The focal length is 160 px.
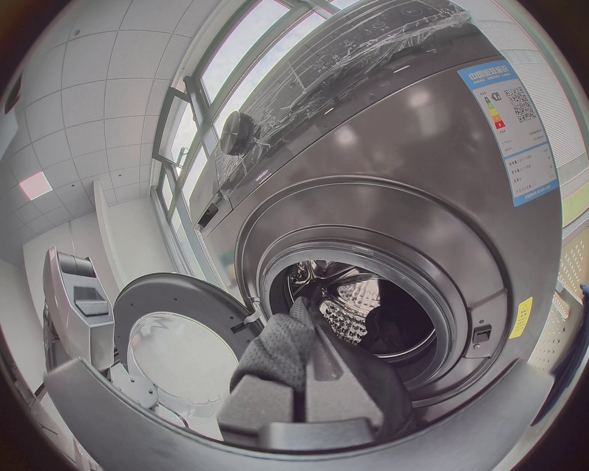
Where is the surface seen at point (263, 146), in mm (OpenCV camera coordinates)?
(-36, -101, 164)

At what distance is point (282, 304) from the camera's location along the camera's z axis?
333 mm

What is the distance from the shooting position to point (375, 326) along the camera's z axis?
1.168 feet

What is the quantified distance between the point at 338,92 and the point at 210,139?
1.70m

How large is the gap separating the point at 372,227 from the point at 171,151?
3015 mm

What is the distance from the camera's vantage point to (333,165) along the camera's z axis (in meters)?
0.14

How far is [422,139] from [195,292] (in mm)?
408

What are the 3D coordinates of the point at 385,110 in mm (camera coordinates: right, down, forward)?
(70, -97, 93)

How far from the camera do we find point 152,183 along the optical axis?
103.03 inches

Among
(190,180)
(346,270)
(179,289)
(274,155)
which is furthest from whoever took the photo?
(190,180)

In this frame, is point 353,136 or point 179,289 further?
point 179,289

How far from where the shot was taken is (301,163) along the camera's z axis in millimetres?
153

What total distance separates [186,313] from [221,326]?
8.1cm

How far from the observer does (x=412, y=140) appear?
0.300 feet

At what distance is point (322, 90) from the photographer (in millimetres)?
107

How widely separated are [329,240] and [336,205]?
0.04 meters

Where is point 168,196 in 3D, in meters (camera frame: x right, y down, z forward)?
(-2.405, -0.729, 2.496)

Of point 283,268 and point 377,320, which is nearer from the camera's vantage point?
point 283,268

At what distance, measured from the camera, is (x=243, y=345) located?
300mm

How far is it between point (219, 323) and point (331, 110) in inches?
15.62

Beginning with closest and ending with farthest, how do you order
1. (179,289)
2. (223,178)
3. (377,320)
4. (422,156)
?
1. (422,156)
2. (223,178)
3. (179,289)
4. (377,320)

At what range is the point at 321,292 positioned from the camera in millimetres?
580

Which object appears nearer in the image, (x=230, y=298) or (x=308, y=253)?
(x=308, y=253)
